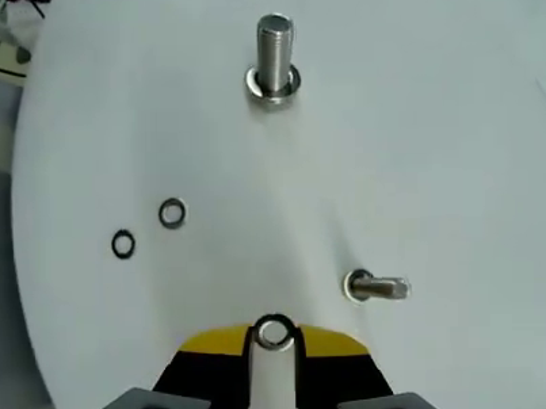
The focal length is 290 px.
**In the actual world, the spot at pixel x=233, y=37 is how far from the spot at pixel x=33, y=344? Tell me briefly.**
Looks like 28.9 centimeters.

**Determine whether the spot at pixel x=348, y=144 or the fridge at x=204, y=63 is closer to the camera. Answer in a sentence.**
There isn't a fridge in this view.

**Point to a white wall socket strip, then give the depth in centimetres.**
This photo doesn't show any white wall socket strip.

